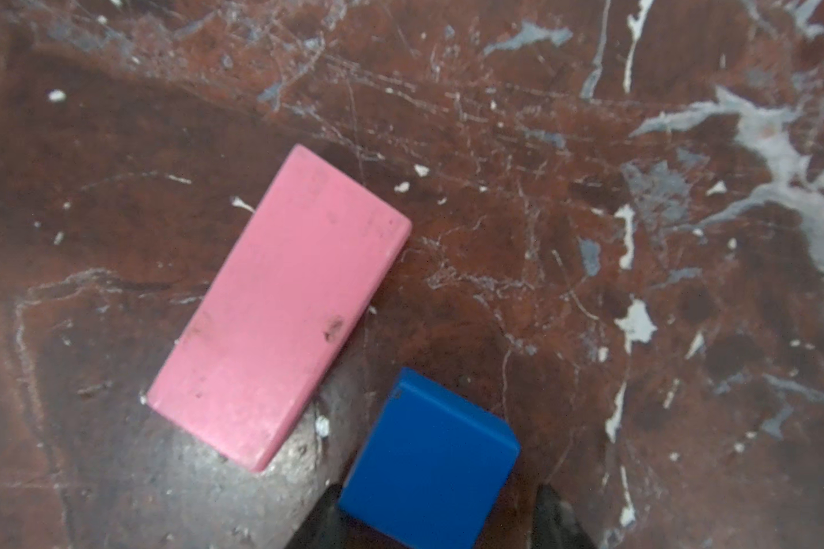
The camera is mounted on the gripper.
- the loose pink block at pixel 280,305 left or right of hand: left
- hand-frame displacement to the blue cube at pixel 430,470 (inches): 0.0 to the left, 0.8 up, 0.3 back
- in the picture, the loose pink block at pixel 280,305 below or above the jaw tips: above
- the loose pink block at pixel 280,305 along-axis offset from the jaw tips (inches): 0.4
